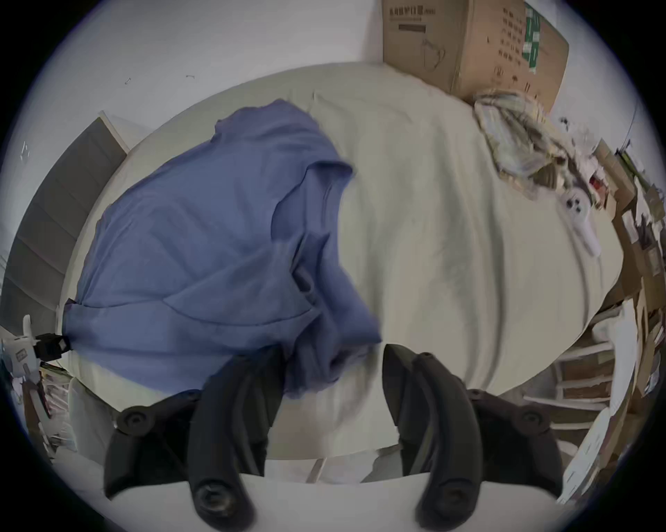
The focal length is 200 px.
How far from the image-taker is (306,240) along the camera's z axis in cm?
20.6

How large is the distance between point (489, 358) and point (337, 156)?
11.22 inches

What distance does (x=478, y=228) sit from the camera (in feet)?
0.540

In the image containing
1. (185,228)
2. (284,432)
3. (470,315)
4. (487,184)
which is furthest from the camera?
(185,228)

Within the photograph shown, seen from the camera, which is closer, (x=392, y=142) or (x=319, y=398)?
(x=319, y=398)

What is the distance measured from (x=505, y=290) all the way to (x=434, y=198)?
0.383 feet

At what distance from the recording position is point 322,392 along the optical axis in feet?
0.407

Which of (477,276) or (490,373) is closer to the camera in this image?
(490,373)

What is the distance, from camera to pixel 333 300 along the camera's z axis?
18.2cm

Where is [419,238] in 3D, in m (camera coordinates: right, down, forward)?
(0.078, -0.025, 0.164)

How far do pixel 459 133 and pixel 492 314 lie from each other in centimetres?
30.5

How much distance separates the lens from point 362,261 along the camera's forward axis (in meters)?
0.161

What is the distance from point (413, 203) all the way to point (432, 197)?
24 mm

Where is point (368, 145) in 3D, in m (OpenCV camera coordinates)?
(0.048, -0.159, 0.226)

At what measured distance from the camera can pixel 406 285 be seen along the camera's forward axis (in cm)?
14.9

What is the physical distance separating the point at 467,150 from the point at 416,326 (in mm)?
279

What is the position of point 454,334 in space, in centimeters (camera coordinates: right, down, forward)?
(9.6, 5.3, 13.0)

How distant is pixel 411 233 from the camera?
6.59 inches

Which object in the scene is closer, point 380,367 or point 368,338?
point 380,367

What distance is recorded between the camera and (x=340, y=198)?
210 millimetres

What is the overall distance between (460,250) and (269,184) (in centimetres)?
23.6

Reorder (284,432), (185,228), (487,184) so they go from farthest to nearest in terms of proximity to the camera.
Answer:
(185,228), (487,184), (284,432)

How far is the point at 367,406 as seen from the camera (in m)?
0.117
